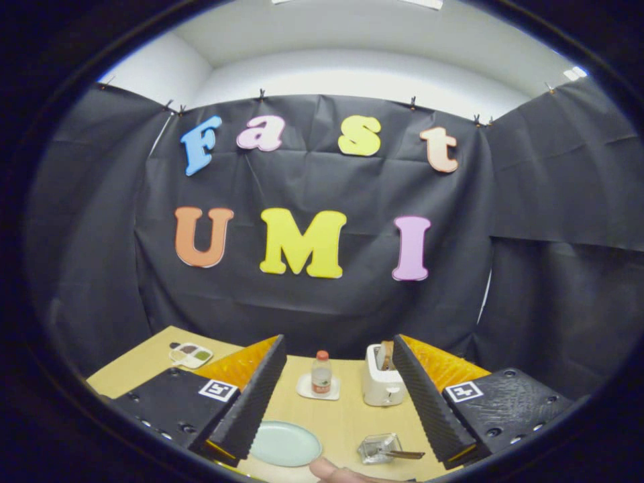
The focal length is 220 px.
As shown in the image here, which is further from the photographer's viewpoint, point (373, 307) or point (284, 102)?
point (284, 102)

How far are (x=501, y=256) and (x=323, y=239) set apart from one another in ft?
2.52

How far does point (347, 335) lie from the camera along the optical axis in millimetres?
821

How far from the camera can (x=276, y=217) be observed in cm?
86.9

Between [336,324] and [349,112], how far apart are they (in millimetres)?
1119

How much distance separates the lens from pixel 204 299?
87.7 cm

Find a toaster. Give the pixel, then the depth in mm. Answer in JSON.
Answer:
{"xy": [383, 384], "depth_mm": 410}

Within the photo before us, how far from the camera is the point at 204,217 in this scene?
35.21 inches

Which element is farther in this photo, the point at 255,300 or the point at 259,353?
the point at 255,300

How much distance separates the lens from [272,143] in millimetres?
890

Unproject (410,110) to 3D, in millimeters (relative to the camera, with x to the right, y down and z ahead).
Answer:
(432, -791, 850)

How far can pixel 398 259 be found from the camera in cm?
81.6

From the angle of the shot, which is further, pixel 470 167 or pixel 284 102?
pixel 284 102

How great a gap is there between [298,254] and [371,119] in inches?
31.46

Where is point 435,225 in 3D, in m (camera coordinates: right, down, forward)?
(0.462, -0.077, 0.796)

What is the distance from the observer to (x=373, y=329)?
0.81 meters

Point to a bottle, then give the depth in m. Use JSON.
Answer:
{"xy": [321, 375], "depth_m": 0.470}

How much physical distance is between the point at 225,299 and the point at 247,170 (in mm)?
663

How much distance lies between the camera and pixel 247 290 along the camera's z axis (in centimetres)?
86.4
